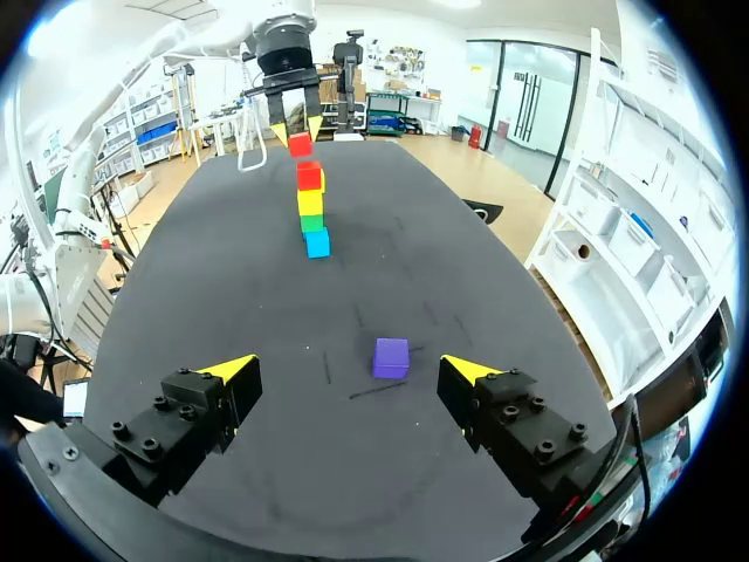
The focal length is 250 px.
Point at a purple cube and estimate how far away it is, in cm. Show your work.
Location: (391, 351)
Endpoints: (373, 358), (409, 358)
Size in pixels = 409 - 373 = 36 px
True size ≈ 3.1 cm
Depth = focal length · true size / size in pixels = 250 · 3.1 / 36 = 21.5 cm
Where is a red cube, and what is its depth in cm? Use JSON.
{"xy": [300, 143], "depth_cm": 28.7}
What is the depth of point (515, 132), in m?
2.841
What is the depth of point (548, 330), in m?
0.258
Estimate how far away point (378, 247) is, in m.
0.362
